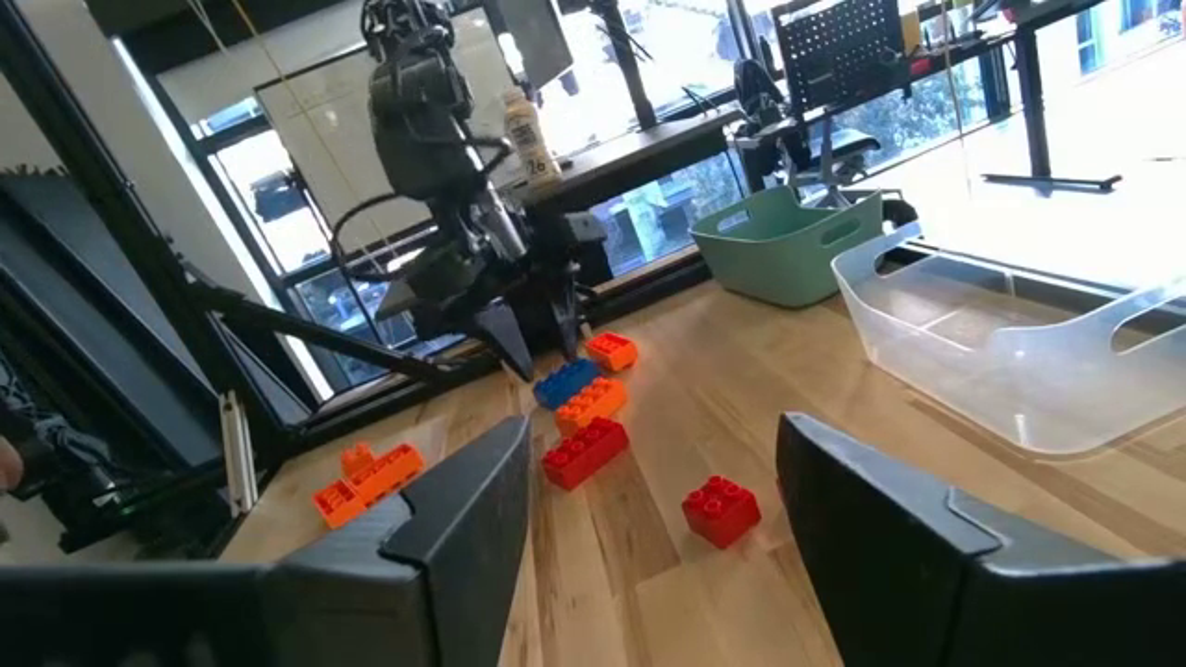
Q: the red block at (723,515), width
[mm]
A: about 39 mm
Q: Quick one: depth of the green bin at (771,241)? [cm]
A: about 54.8 cm
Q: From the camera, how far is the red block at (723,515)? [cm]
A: about 33.8 cm
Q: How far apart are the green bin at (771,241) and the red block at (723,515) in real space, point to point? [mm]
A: about 294 mm
